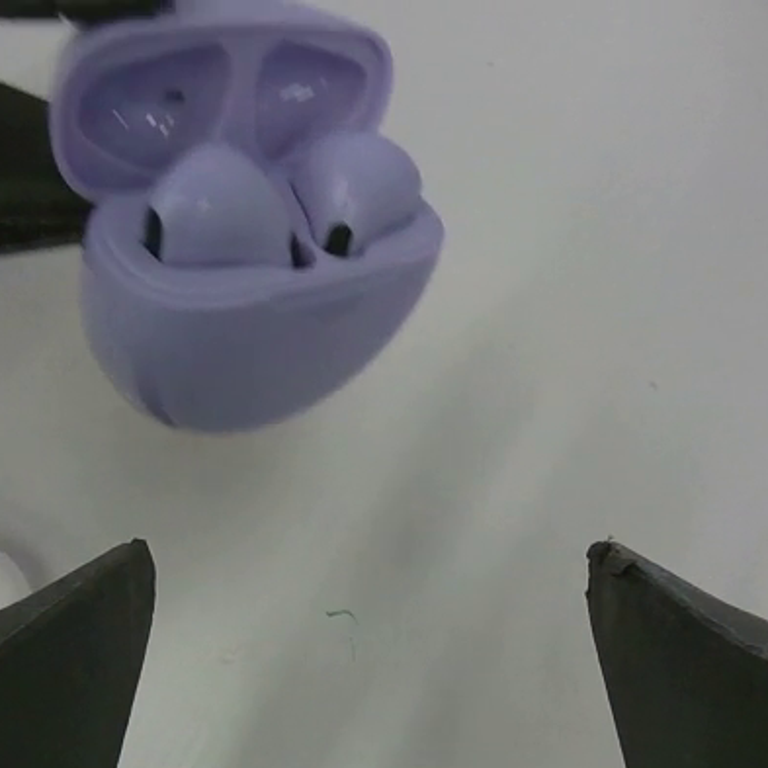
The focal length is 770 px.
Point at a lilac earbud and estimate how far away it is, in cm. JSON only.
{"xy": [354, 184], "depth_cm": 9.1}
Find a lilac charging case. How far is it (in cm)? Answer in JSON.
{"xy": [219, 350], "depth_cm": 8.4}
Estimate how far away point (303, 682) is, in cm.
24.1
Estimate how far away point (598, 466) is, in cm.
28.8
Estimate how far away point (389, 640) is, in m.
0.251
